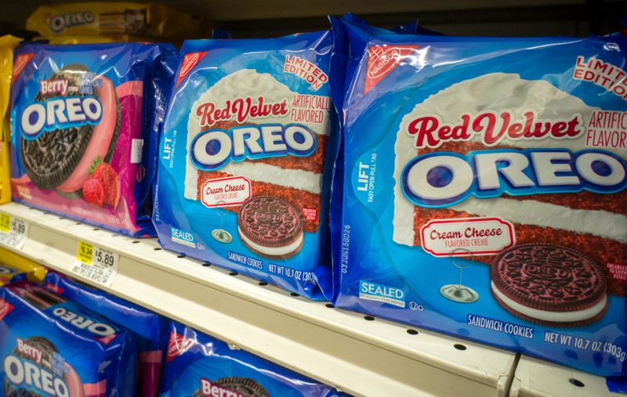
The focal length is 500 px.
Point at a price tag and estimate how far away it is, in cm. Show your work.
Position in the image: (96, 263)
Edge pixels: (76, 254), (117, 273)
Size in pixels = √((117 − 76)² + (273 − 254)²) = 45 px
Real size ≈ 3.8 cm
Depth = focal length × real size / size in pixels = 500 × 3.8 / 45 = 42.2 cm
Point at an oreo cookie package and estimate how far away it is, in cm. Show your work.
Position in the image: (251, 158)
Edge pixels: (246, 41), (258, 278)
Size in pixels = √((258 − 246)² + (278 − 41)²) = 237 px
Real size ≈ 16.5 cm
Depth = focal length × real size / size in pixels = 500 × 16.5 / 237 = 34.8 cm
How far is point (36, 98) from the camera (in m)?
0.469
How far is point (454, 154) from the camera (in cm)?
28.0
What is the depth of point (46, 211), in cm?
49.1
